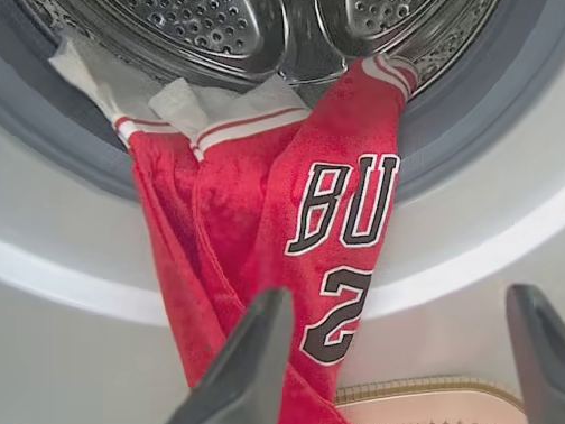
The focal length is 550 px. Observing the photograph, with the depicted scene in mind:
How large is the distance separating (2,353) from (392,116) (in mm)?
285

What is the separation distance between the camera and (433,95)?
0.316 m

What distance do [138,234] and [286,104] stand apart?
0.385 feet

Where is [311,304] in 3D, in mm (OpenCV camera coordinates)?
(18, 56, 329)

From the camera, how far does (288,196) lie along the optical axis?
1.000ft

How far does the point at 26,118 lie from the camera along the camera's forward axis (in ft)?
0.936

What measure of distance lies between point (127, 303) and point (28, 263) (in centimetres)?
5.8

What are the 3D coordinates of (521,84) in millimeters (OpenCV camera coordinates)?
(125, -66, 268)

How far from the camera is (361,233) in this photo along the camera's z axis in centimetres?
31.0

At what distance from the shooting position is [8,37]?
0.918ft

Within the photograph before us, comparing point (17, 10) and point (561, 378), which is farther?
point (17, 10)

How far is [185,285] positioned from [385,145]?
13.4cm

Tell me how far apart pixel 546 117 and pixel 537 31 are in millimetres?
55

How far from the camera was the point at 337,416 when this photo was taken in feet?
1.209

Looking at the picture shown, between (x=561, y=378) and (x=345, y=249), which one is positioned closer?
(x=561, y=378)

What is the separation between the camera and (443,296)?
35.2 centimetres

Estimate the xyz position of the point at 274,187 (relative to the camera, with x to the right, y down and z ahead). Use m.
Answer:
(-0.003, -0.012, 0.304)

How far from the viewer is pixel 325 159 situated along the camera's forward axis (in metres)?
0.307

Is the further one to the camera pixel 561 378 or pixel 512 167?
pixel 512 167

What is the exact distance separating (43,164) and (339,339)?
19.3 cm

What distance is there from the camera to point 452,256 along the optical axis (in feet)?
1.141
